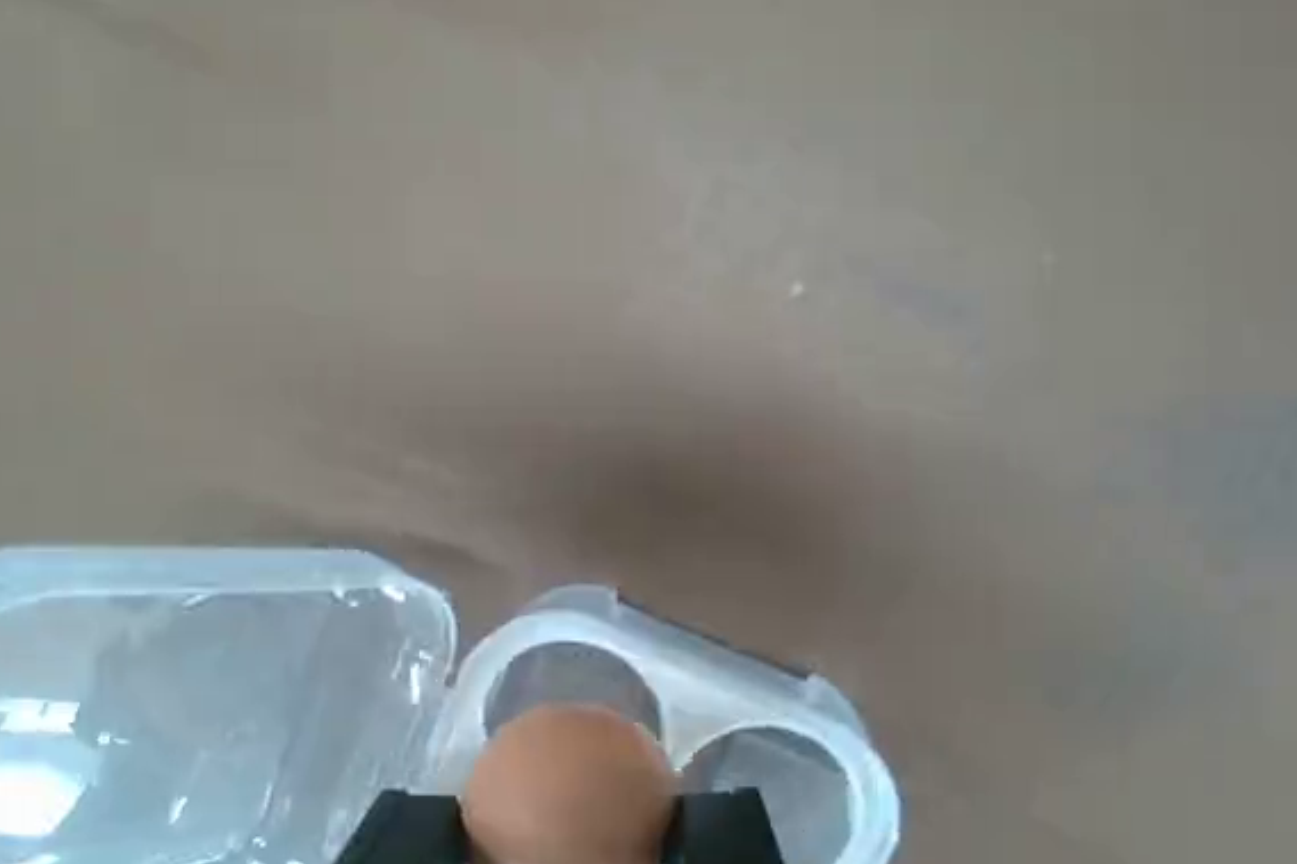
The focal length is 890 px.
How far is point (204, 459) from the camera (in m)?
0.226
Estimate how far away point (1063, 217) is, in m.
0.193
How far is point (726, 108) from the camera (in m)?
0.196
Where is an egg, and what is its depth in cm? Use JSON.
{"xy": [566, 801], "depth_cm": 12.6}
